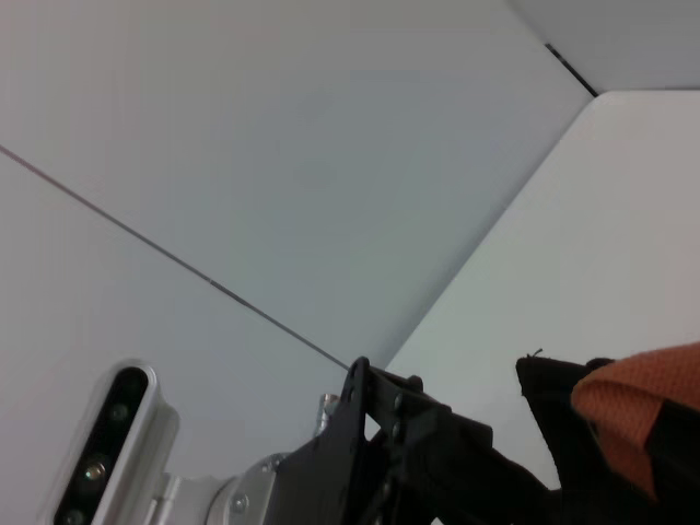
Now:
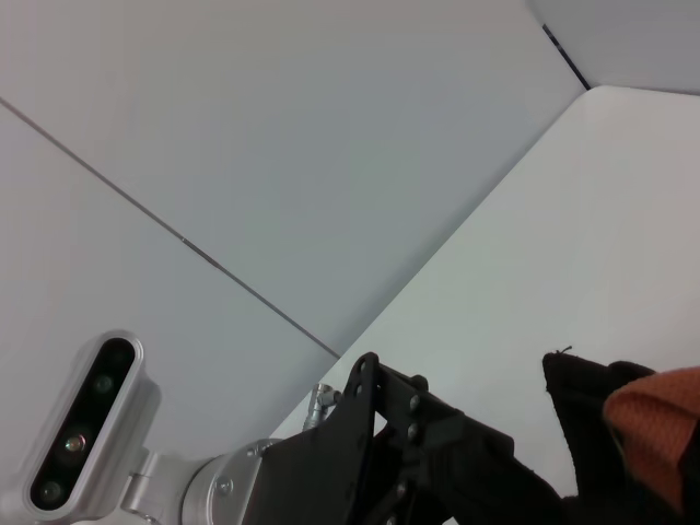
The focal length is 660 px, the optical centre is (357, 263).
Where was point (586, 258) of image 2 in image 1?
[603, 262]
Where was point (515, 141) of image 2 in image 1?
[527, 154]
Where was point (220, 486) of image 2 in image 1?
[236, 502]
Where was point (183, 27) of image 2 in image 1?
[193, 78]
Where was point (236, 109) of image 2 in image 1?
[250, 150]
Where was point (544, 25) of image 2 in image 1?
[543, 39]
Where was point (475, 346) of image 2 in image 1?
[500, 359]
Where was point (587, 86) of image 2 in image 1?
[595, 94]
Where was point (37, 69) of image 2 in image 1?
[62, 130]
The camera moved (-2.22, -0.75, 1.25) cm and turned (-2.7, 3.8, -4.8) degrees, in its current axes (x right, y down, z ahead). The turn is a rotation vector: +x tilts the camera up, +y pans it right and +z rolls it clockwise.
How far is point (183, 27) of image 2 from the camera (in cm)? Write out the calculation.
Match in image 1: (193, 78)
Lens distortion: small
Corrected for the turn = (193, 78) rotated by (2.7, -3.8, 4.8) degrees = (161, 25)
Parallax in x = 161 − 183 = -22 px
Pixels from centre = 161 − 357 = -196 px
Depth = (focal length × move right − pixels from centre × move ahead) ÷ parallax = (660 × (-2.22) − (-196) × 1.25) ÷ (-22) = (-1465.2 − (-245)) ÷ (-22) = -1220.2 ÷ (-22) = 55.5 cm
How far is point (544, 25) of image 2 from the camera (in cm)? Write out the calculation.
Match in image 1: (543, 39)
Lens distortion: small
Corrected for the turn = (543, 39) rotated by (2.7, -3.8, 4.8) degrees = (518, 23)
Parallax in x = 518 − 544 = -26 px
Pixels from centre = 518 − 357 = 161 px
Depth = (focal length × move right − pixels from centre × move ahead) ÷ parallax = (660 × (-2.22) − 161 × 1.25) ÷ (-26) = (-1465.2 − 201.25) ÷ (-26) = -1666.45 ÷ (-26) = 64.1 cm
